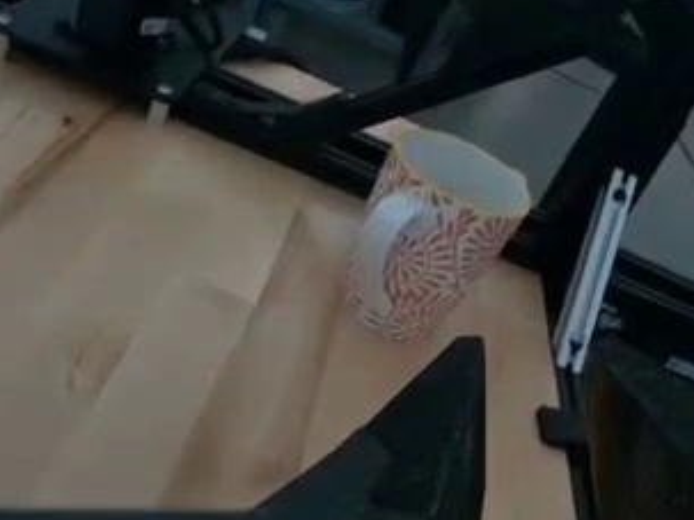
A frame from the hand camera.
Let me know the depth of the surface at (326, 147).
Around 0.577m.

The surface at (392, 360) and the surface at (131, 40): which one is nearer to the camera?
The surface at (392, 360).

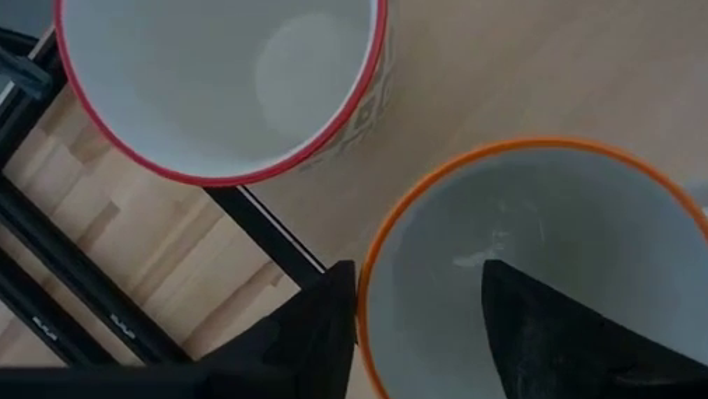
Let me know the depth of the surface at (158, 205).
Around 0.399m.

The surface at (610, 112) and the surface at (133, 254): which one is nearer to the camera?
The surface at (610, 112).

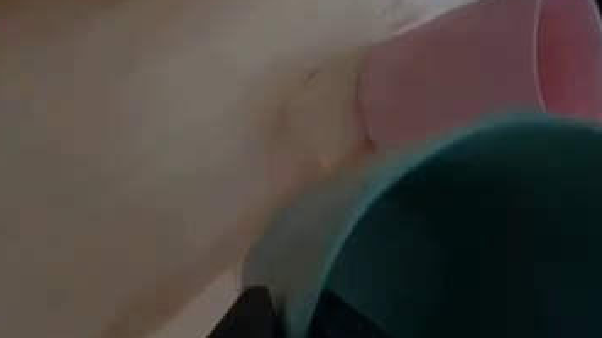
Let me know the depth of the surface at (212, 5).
Around 0.246m.

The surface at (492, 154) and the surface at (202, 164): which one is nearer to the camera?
The surface at (492, 154).

